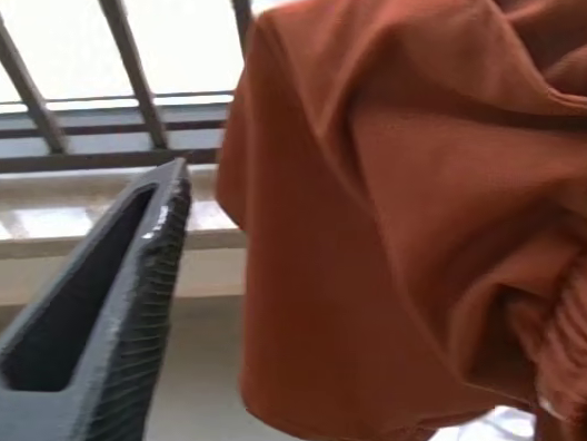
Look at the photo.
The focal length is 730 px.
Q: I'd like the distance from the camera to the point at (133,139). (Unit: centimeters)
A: 97.0 centimeters
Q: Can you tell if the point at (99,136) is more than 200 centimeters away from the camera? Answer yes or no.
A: no
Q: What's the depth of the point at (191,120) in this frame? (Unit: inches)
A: 38.1 inches
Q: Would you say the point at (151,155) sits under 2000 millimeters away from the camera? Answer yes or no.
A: yes
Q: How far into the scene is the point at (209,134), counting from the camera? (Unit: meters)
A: 0.962 meters
